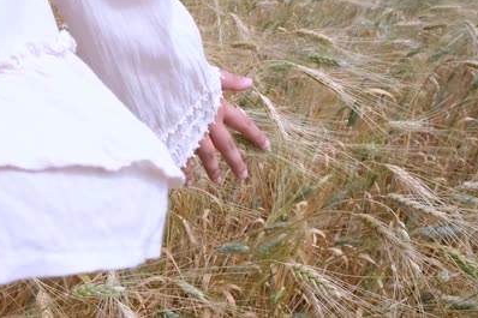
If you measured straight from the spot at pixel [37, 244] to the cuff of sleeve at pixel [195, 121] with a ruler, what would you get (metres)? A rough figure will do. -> about 0.43 m
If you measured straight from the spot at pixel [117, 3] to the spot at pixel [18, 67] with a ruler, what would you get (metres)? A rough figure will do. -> about 0.25 m
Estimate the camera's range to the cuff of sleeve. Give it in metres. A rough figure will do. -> about 1.36 m
